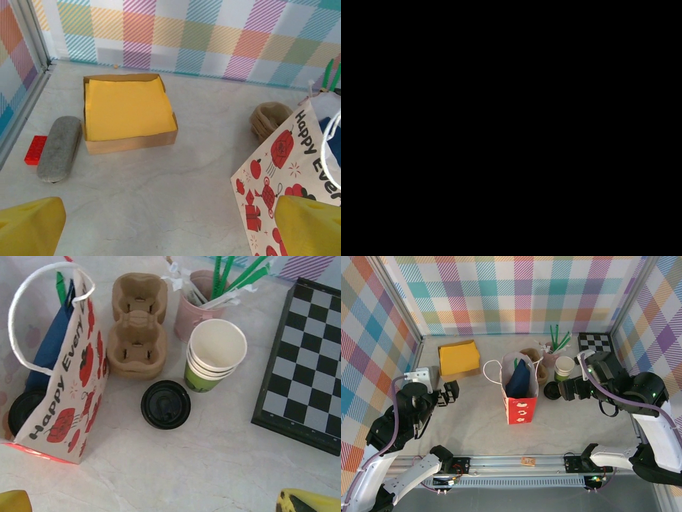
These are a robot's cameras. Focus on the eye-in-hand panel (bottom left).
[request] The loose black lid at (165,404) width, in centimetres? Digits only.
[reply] 9.2
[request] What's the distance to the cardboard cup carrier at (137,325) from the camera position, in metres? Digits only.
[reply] 0.461
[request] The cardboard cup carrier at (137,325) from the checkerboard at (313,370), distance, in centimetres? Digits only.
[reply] 35.7
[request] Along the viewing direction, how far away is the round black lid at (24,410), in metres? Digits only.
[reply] 0.361
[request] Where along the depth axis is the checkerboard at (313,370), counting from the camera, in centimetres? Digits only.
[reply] 48.8
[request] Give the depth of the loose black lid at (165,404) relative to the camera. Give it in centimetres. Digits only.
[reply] 47.1
